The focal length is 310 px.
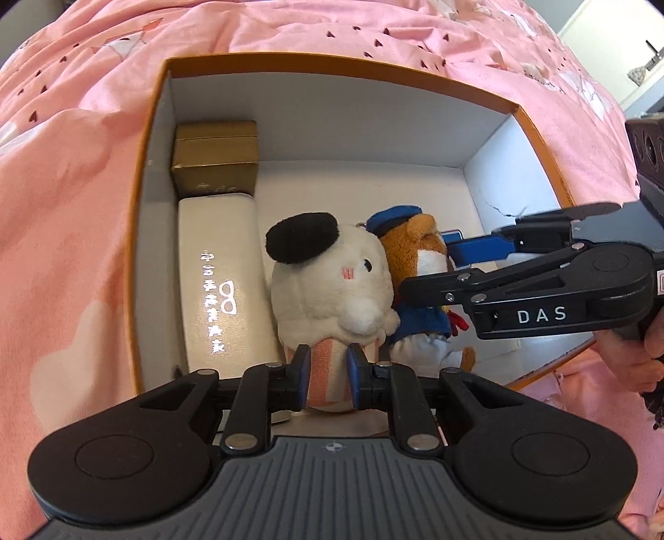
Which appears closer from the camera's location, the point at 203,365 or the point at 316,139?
the point at 203,365

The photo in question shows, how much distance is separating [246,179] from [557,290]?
0.197 meters

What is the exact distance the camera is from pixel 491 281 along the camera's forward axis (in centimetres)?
13.1

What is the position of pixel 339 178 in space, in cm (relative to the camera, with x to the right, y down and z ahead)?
(0.5, -9.2, 27.6)

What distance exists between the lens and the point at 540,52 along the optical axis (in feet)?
1.767

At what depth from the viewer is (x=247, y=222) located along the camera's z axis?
0.208m

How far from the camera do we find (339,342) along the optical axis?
155 millimetres

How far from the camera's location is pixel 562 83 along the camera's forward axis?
1.633 feet

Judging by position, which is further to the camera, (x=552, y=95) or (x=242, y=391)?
(x=552, y=95)

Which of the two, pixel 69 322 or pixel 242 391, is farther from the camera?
pixel 69 322

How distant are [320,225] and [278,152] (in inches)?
5.11

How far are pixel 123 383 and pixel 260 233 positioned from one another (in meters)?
0.150

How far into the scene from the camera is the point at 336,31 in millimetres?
301

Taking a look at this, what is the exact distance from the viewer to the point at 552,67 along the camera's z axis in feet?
1.752

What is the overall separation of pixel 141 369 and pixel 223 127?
0.172 m

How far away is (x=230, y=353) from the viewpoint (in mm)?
176

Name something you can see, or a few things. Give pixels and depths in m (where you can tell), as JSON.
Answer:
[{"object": "orange-rimmed white box", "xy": [332, 67], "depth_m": 0.175}, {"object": "cream glasses case", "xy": [220, 283]}, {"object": "black cap", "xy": [302, 238], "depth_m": 0.157}, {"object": "blue sailor suit", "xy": [423, 321], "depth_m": 0.186}, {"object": "gold box", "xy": [216, 162], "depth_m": 0.183}]

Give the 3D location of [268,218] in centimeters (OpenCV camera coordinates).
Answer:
(-5.2, -4.8, 24.4)
